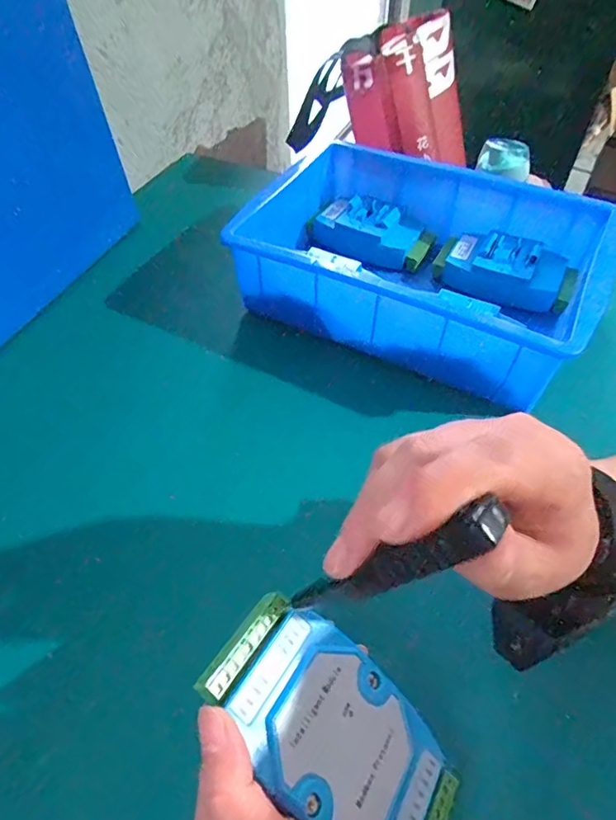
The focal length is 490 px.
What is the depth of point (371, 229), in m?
0.48
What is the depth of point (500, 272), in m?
0.45
